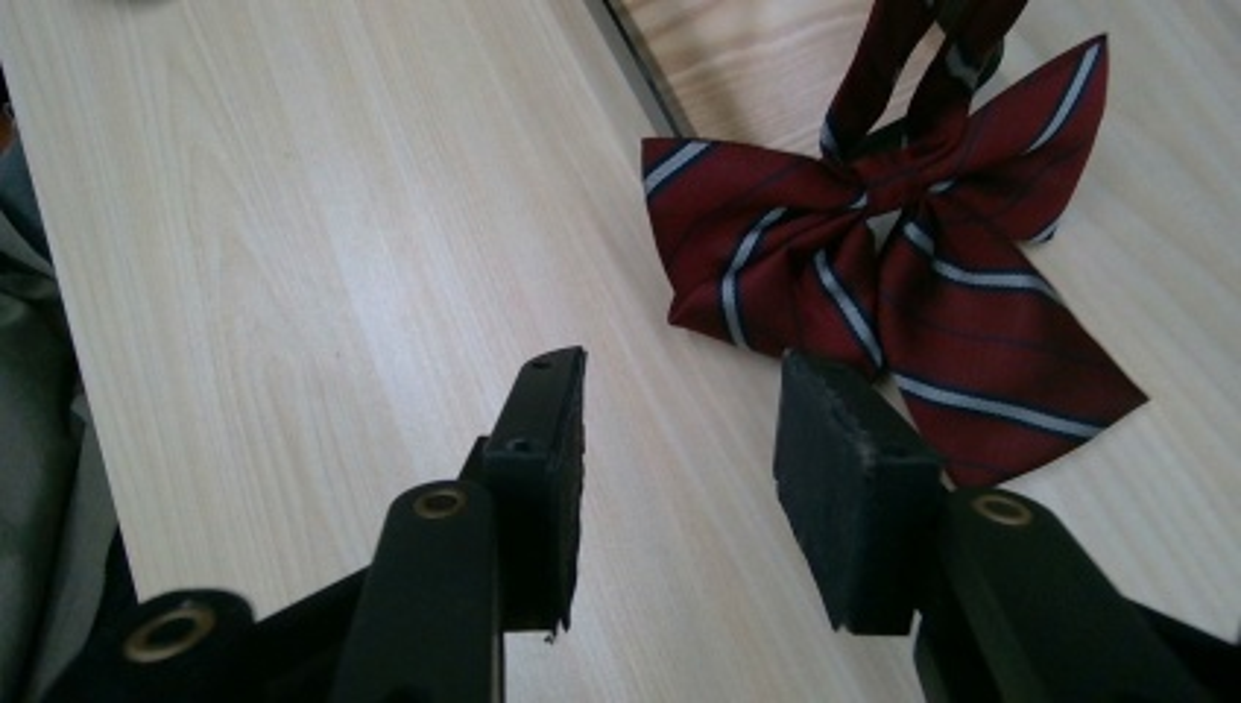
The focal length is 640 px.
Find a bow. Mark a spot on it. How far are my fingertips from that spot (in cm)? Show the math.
Where the fingertips would meet: pixel (670, 388), depth ≈ 11.2 cm
Bow: pixel (938, 311), depth ≈ 19.2 cm
Ahead = object depth - fingertip depth = 19.2 - 11.2 = 8.0 cm
Right of the fingertips ≈ 8.8 cm
Down from the fingertips ≈ -1.8 cm
Distance = √(ahead² + right² + down²) = √(8.0² + 8.8² + (-1.8)²) = 12.0 cm
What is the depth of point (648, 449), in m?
0.205
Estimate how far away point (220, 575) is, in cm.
21.5
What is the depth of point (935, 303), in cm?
19.2
